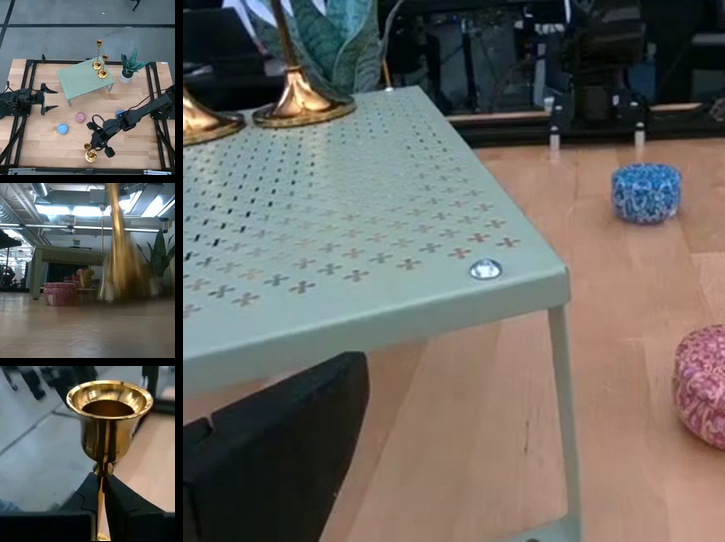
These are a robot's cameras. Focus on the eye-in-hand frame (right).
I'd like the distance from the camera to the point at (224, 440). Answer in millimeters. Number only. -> 72
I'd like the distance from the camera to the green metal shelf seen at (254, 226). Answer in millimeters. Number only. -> 219
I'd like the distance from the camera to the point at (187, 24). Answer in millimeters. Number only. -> 1693
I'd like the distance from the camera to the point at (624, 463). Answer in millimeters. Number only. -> 262
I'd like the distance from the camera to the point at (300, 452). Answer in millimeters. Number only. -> 84
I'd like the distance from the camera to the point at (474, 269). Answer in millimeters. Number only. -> 165
